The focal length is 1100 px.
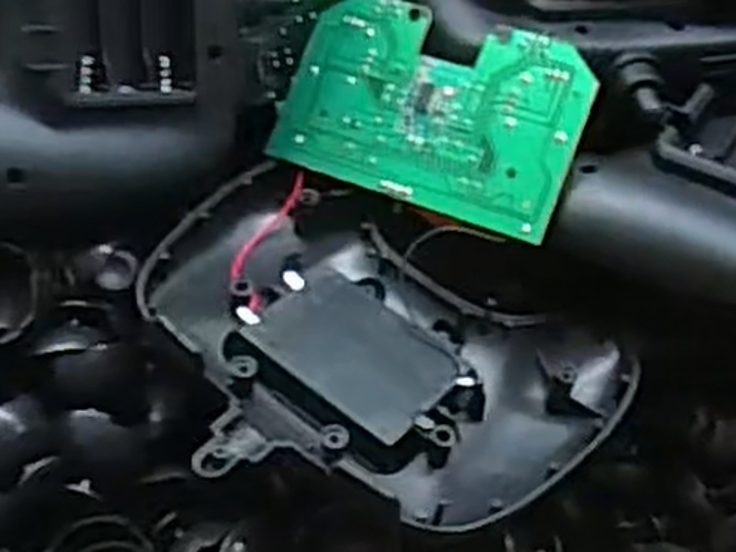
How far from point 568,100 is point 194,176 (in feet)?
0.356

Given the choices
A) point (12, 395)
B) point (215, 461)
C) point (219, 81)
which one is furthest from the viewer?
point (219, 81)

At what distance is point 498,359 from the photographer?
0.293 metres

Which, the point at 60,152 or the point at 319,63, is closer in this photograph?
the point at 60,152

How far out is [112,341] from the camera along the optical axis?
0.970 feet

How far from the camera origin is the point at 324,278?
0.992 feet

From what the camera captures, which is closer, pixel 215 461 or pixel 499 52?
pixel 215 461

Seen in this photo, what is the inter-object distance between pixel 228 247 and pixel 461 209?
6.7 centimetres

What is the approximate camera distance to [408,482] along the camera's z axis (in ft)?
0.883

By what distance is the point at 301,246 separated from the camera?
32.6 cm

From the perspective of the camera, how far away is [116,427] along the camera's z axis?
0.947ft

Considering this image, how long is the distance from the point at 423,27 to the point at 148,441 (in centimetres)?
13.7

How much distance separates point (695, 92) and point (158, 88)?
0.154 m

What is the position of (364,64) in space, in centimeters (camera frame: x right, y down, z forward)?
(-0.1, -6.2, 31.7)

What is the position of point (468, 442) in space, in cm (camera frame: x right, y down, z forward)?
(2.5, 4.2, 27.9)

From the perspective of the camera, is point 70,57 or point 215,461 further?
point 70,57

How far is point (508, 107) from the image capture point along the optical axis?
296 mm

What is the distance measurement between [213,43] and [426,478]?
0.136 meters

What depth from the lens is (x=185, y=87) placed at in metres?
0.311

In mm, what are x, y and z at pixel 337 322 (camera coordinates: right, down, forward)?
(-8, 12, 292)

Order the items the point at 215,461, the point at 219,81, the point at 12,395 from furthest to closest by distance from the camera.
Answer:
the point at 219,81 > the point at 12,395 > the point at 215,461

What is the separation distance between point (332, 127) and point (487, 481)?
112 millimetres

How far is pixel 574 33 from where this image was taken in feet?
1.015
